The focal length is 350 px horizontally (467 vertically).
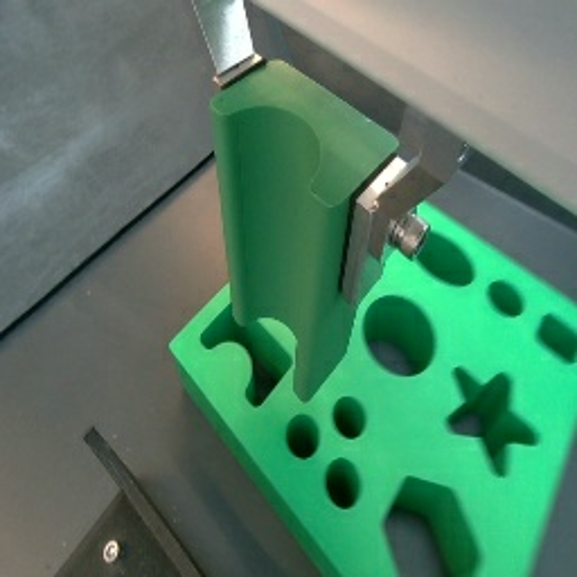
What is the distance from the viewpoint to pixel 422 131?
9.0 cm

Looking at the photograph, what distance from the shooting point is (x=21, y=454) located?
0.867ft

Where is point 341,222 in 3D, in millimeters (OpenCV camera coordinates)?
(18, -15, 107)

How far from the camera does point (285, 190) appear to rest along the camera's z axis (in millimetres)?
139

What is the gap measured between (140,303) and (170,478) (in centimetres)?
13.0

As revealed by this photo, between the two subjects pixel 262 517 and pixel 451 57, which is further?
pixel 262 517

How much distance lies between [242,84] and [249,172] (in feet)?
0.080

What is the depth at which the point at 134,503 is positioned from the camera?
0.194m

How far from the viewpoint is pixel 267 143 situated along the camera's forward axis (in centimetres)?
13.2

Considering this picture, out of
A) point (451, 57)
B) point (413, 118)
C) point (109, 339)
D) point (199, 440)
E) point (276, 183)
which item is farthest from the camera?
point (109, 339)

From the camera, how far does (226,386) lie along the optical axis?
0.773 ft

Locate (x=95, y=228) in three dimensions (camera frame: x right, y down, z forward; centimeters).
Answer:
(-18.8, -4.5, 35.2)

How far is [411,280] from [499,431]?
99 millimetres

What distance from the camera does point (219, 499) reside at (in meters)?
0.249

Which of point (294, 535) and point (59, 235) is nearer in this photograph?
point (294, 535)

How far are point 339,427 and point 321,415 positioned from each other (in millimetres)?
36

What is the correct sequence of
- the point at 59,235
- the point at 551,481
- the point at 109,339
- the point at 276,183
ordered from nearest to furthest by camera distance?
1. the point at 276,183
2. the point at 551,481
3. the point at 109,339
4. the point at 59,235

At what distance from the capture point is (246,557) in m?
0.232

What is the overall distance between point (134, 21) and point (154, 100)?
6.9 centimetres

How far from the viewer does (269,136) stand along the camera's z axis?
130 millimetres

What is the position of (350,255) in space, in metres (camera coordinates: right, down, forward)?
(0.023, -0.008, 0.116)

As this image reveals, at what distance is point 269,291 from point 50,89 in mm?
313
